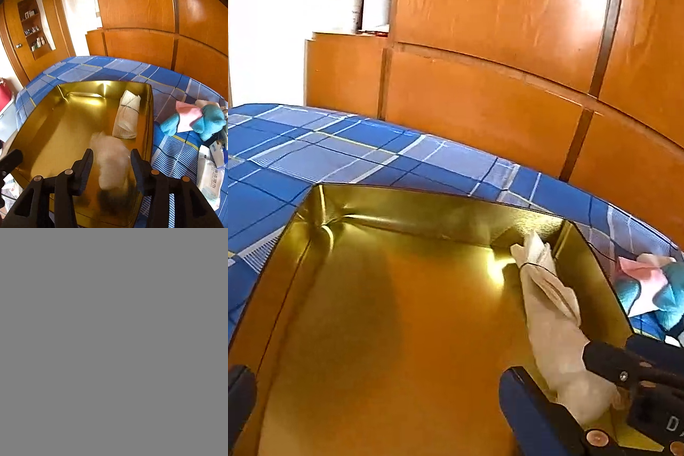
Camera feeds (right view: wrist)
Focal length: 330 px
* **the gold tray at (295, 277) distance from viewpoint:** 253 mm
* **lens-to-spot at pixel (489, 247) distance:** 349 mm
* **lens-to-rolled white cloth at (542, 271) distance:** 298 mm
